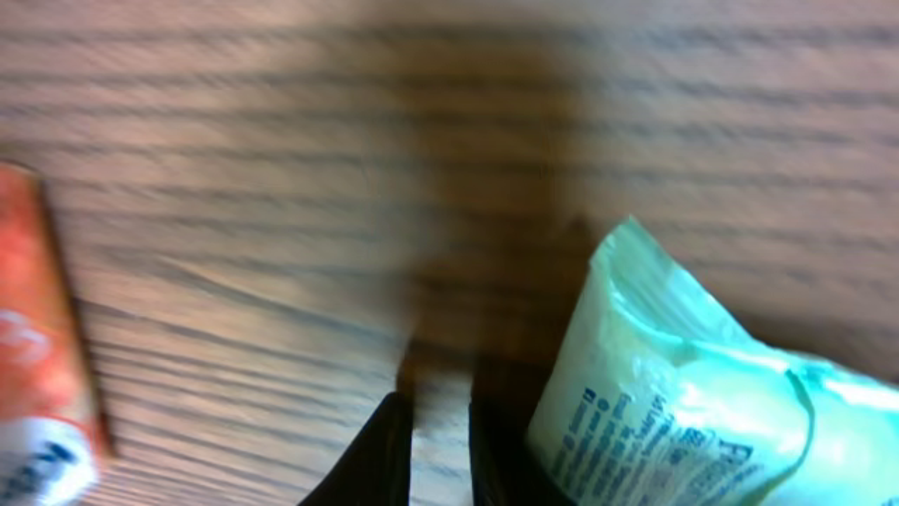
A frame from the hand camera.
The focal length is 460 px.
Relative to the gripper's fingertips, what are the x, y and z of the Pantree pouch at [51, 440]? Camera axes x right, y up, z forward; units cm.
(-8.5, -0.6, 0.3)
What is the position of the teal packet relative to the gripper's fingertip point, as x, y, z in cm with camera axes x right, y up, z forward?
(4.2, 0.6, -1.7)
